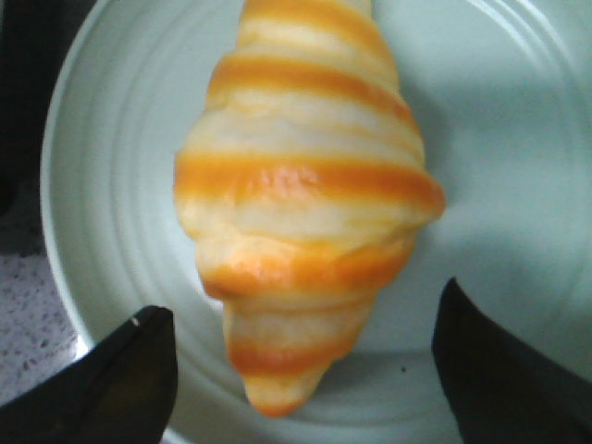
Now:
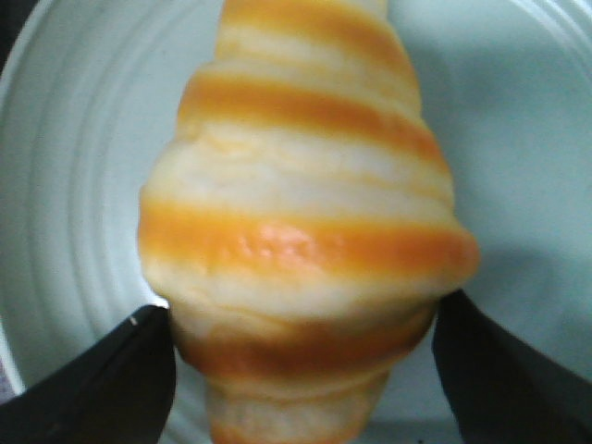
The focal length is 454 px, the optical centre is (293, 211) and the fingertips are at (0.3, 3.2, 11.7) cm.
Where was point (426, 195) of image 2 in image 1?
[402, 147]
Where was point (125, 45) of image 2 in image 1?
[160, 42]
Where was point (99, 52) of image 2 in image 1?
[139, 47]
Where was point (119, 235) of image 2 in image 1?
[153, 200]
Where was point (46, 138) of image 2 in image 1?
[95, 116]
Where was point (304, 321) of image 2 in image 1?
[309, 240]
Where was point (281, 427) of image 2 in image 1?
[288, 334]
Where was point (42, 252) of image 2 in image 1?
[89, 211]
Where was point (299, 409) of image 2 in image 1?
[302, 318]
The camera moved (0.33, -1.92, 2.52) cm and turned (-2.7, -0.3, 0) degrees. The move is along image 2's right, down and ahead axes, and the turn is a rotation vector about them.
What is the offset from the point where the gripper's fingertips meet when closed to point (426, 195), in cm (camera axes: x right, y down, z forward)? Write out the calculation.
Match in image 1: (402, 147)
Lens distortion: small
With the camera's turn undone = (402, 147) rotated by (2.7, 0.3, 0) degrees = (405, 125)
Shift in y = 125 − 195 = -70 px
Pixels from centre = 125 − 211 = -86 px
Depth = (focal length × move down − pixels from centre × move ahead) / shift = (454 × (-1.92) − (-86) × 2.52) / (-70) = (-871.68 − (-216.72)) / (-70) = -654.96 / (-70) = 9.4 cm
Right of the camera = (x − centre x) × depth / focal length = (426 − 293) × 9.4 / 454 = 2.8 cm
Down from the camera = (y − centre y) × depth / focal length = (195 − 211) × 9.4 / 454 = -0.3 cm
Offset = (right, down, depth) − fingertips = (2.8, -0.3, 9.4) − (0.3, 3.2, 11.7) = (2.5, -3.5, -2.3) cm
Between the fingers? no
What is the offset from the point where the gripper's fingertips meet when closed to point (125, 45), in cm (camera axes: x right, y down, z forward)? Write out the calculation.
Match in image 1: (160, 42)
Lens distortion: small
With the camera's turn undone = (160, 42) rotated by (2.7, 0.3, 0) degrees = (160, 17)
Shift in x = 160 − 125 = 35 px
Pixels from centre = 160 − 293 = -133 px
Depth = (focal length × move right − pixels from centre × move ahead) / shift = (454 × 0.33 − (-133) × 2.52) / 35 = (149.82 − (-335.16)) / 35 = 484.98 / 35 = 13.9 cm
Right of the camera = (x − centre x) × depth / focal length = (125 − 293) × 13.9 / 454 = -5.1 cm
Down from the camera = (y − centre y) × depth / focal length = (45 − 211) × 13.9 / 454 = -5.1 cm
Offset = (right, down, depth) − fingertips = (-5.1, -5.1, 13.9) − (0.3, 3.2, 11.7) = (-5.4, -8.3, 2.2) cm
Between the fingers? no
